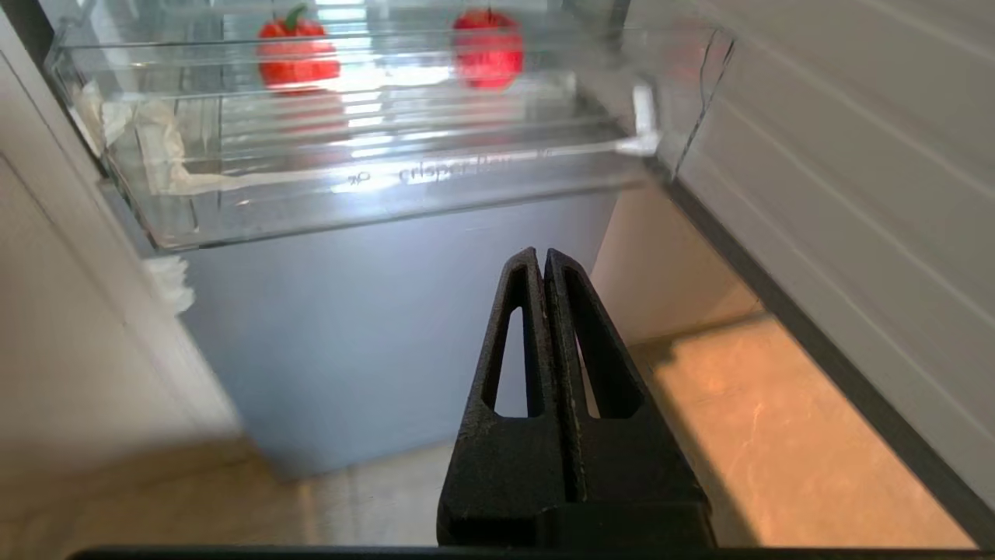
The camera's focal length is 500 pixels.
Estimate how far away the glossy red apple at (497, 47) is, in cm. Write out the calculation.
True size ≈ 6.9 cm
Edges: (456, 50), (521, 46)
Apparent size = √((521 - 456)² + (50 - 46)²) = 65 px
Depth = focal length · true size / apparent size = 500 · 6.9 / 65 = 53.1 cm
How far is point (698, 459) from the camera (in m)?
1.165
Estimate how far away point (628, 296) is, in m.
0.991
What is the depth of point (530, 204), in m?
0.669
